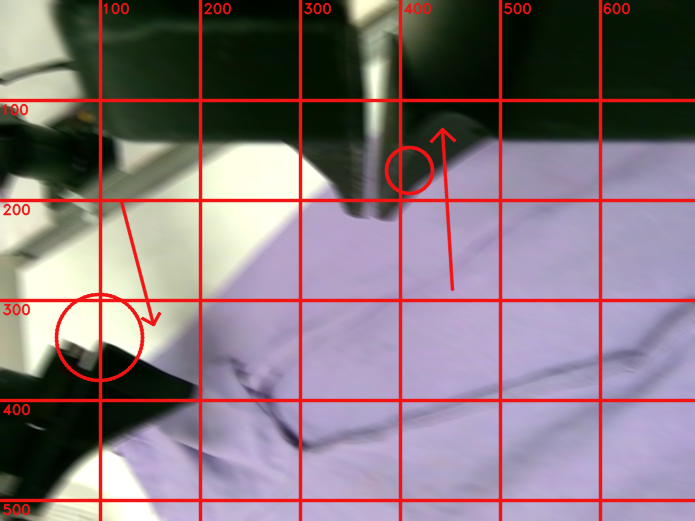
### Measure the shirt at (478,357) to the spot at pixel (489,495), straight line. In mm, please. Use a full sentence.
The vector from the shirt at (478,357) to the spot at pixel (489,495) has a length of 76 mm.

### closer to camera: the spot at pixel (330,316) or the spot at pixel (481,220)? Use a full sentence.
Of the spot at pixel (481,220) and the spot at pixel (330,316), the one nearer the lens is the spot at pixel (481,220).

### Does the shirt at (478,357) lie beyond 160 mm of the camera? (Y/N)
Y

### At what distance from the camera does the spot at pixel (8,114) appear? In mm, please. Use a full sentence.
The scene depth at the spot at pixel (8,114) is 434 mm.

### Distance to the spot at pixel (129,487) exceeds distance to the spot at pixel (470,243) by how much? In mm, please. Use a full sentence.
Subtracting the depth of the spot at pixel (470,243) from that of the spot at pixel (129,487) gives 214 mm.

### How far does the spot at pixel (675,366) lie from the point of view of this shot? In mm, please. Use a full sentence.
The spot at pixel (675,366) is at a depth of 187 mm.

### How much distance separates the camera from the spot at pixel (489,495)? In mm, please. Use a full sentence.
The camera is separated from the spot at pixel (489,495) by 234 mm.

